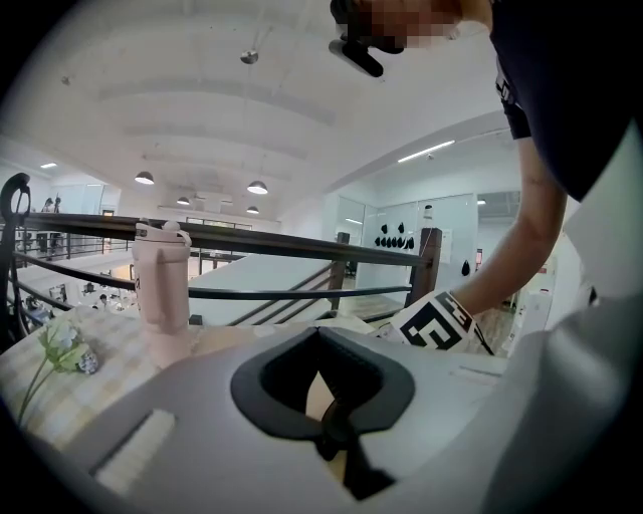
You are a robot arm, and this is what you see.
Q1. Distance of pixel (300, 277) from the lens in feet? Roughly is fine.
A1. 7 feet

Q2. Distance of pixel (277, 133) from the lens in feet? Roughly is fine.
A2. 10 feet

Q3. Distance of pixel (366, 122) from the lens in feet? Roughly is fine.
A3. 6 feet

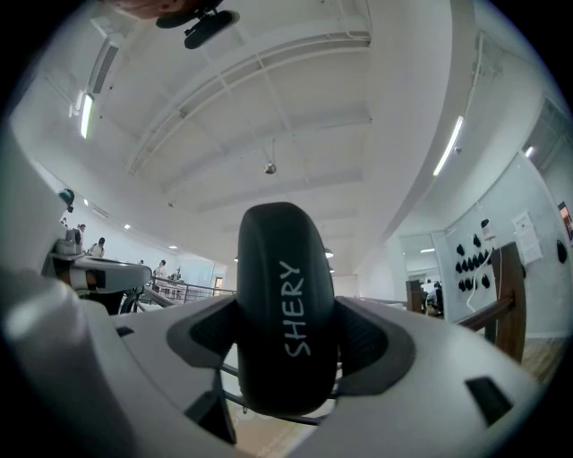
Q4. Distance of pixel (226, 142) from the lens in feet? Roughly is fine.
A4. 7 feet

Q5. Distance of pixel (355, 224) from the lens in feet? Roughly is fine.
A5. 15 feet

Q6. Distance of pixel (174, 153) from the lens in feet? Roughly is fine.
A6. 7 feet

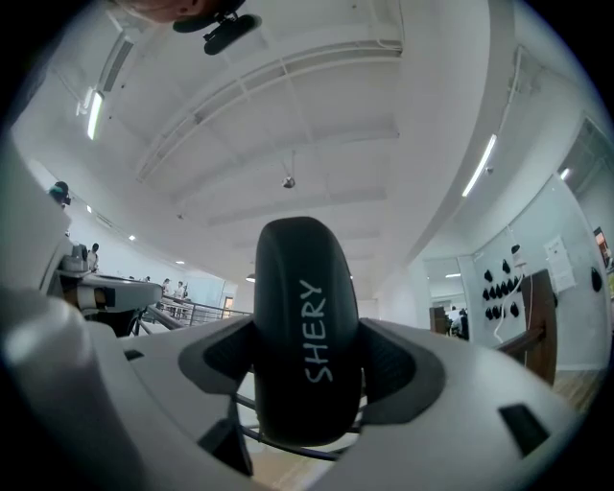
Q7. Distance of pixel (386, 246) from the lens in feet? Roughly is fine.
A7. 12 feet

Q8. Distance of pixel (197, 205) from the lens in feet? Roughly is fine.
A8. 12 feet

Q9. Distance of pixel (202, 214) from the lens in feet? Roughly is fine.
A9. 13 feet

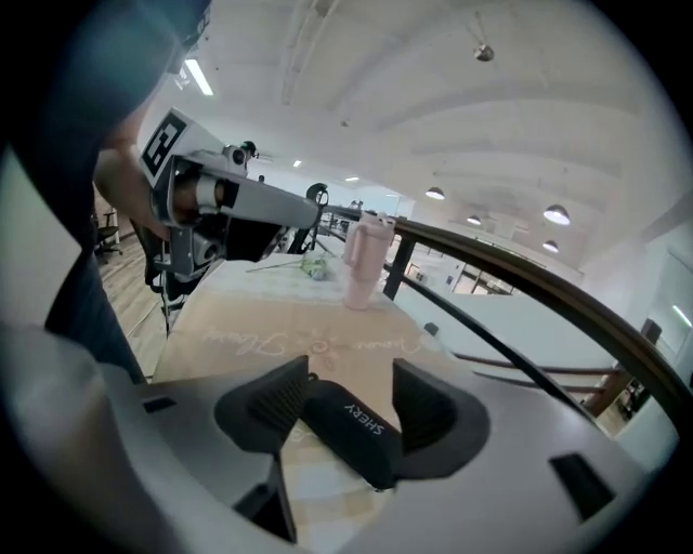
Q10. Distance of pixel (226, 324) from the lens in feet? Roughly is fine.
A10. 1 foot

Q11. Distance of pixel (296, 177) from the lens in feet? Roughly is fine.
A11. 17 feet

